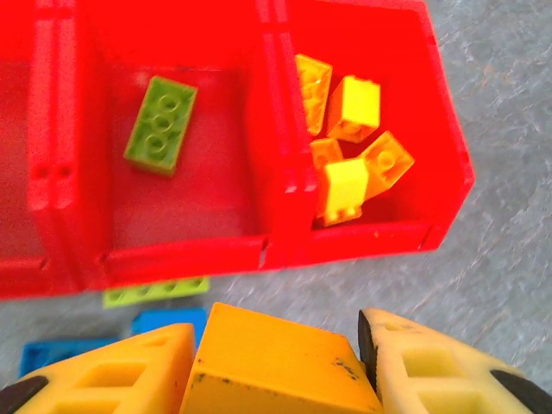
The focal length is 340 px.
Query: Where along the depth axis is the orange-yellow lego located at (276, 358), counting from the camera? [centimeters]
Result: roughly 6.8 centimetres
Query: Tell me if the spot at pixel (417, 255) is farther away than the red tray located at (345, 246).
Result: yes
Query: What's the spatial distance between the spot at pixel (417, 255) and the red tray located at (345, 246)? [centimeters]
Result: roughly 9.5 centimetres
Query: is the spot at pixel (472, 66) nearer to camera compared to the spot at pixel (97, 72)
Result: no
